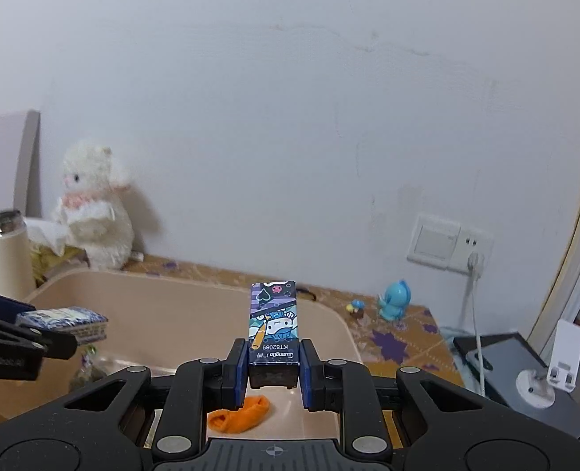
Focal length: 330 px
pixel of the small cartoon-printed box: (x=274, y=324)
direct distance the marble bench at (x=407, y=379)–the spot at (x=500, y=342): not in frame
